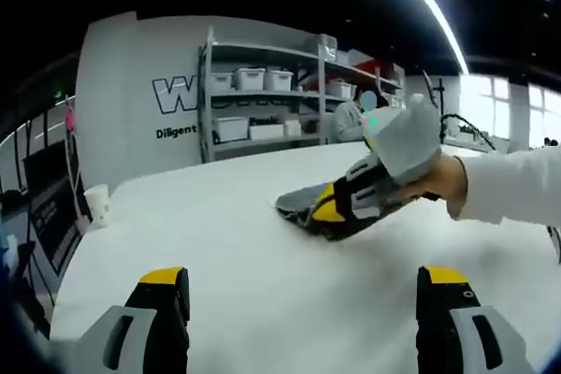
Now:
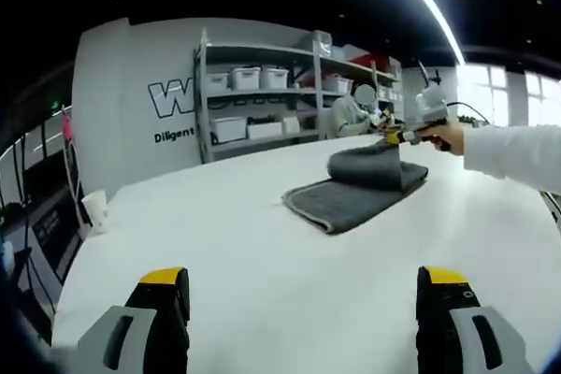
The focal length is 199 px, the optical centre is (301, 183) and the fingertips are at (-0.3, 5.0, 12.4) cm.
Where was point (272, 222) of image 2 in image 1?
[271, 225]
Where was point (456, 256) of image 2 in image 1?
[452, 263]
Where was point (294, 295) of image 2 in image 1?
[293, 298]
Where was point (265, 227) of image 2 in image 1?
[264, 230]
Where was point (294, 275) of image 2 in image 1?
[294, 278]
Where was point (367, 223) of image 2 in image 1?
[367, 230]
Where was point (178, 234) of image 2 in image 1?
[179, 233]
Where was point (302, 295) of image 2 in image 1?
[301, 298]
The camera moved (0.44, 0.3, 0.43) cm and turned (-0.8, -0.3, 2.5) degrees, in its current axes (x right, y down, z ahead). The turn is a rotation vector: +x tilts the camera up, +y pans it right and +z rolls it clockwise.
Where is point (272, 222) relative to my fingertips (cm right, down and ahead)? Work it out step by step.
Same point in image 1: (271, 225)
Lens distortion: small
Corrected for the turn = (271, 225) rotated by (0.8, 0.3, -2.5) degrees = (274, 223)
Disparity in x = 274 - 272 = 2 px, too small to triangulate
Depth by eye ≈ 32.1 cm
Right of the camera = (x - centre x) × depth / focal length = (272 - 301) × 32.1 / 199 = -4.7 cm
Down from the camera = (y - centre y) × depth / focal length = (222 - 183) × 32.1 / 199 = 6.3 cm
Offset = (right, down, depth) - fingertips = (-4.7, 6.3, 32.1) - (-0.3, 5.0, 12.4) = (-4.4, 1.3, 19.7) cm
Between the fingers? no
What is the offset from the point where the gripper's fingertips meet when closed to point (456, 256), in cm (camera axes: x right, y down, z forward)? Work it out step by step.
Same point in image 1: (452, 263)
Lens distortion: too large to triangulate
Depth by eye ≈ 18.1 cm
Right of the camera ≈ 19.6 cm
Down from the camera ≈ 9.3 cm
Offset = (right, down, depth) - fingertips = (19.6, 9.3, 18.1) - (-0.3, 5.0, 12.4) = (19.9, 4.3, 5.7) cm
Between the fingers? no
